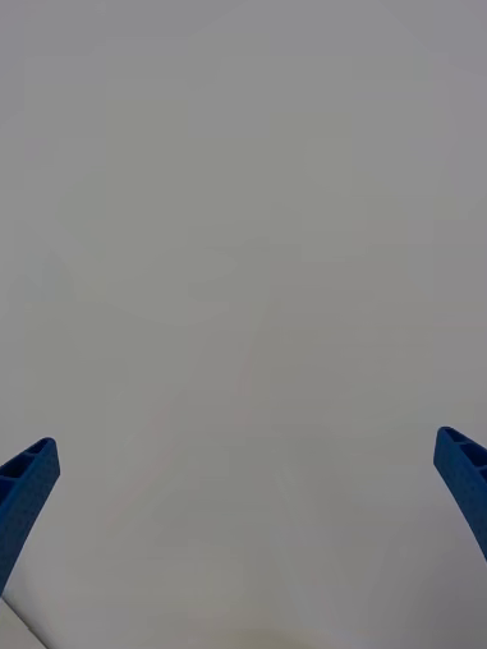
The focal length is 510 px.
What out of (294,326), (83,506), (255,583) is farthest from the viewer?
(83,506)

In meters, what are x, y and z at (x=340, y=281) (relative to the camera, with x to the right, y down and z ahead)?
(0.049, -0.022, 0.251)

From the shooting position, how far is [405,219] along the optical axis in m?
0.228

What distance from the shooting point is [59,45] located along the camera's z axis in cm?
34.8

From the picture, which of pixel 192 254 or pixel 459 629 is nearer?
pixel 459 629

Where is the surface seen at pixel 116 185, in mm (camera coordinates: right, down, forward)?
(-87, -96, 342)

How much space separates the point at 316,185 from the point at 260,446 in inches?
5.96

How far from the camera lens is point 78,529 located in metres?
0.464

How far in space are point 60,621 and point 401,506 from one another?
43.4cm

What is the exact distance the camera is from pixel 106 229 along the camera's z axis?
35.7 centimetres

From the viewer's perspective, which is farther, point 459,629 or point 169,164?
point 169,164

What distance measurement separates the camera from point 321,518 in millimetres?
277

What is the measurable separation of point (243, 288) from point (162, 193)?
0.282 feet

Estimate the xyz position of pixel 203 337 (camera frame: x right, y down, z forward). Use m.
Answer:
(-0.025, 0.008, 0.314)

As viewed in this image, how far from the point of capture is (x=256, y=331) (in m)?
0.287

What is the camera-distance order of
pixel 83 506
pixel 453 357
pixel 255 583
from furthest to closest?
pixel 83 506, pixel 255 583, pixel 453 357

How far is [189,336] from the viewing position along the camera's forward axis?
0.323 metres

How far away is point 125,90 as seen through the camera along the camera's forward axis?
12.54 inches

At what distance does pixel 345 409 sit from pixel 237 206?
0.126 metres

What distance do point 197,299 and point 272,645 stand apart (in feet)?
0.737

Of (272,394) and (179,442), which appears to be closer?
(272,394)

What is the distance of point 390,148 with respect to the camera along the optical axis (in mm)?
227

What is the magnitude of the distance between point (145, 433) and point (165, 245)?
0.140 m
